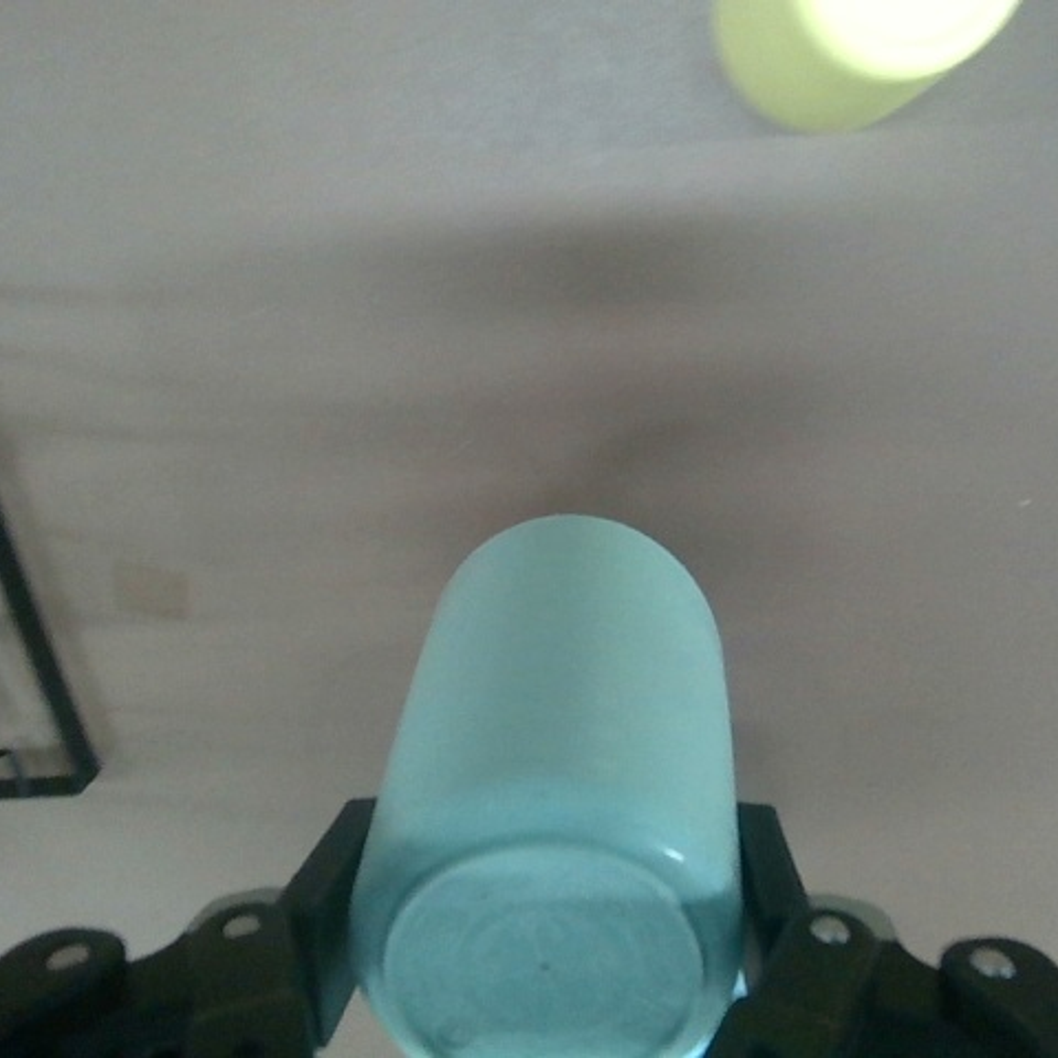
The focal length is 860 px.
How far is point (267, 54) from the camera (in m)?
0.269
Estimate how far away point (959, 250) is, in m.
0.296
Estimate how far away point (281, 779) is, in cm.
38.4
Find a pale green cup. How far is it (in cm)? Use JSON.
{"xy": [545, 893], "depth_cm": 11.9}
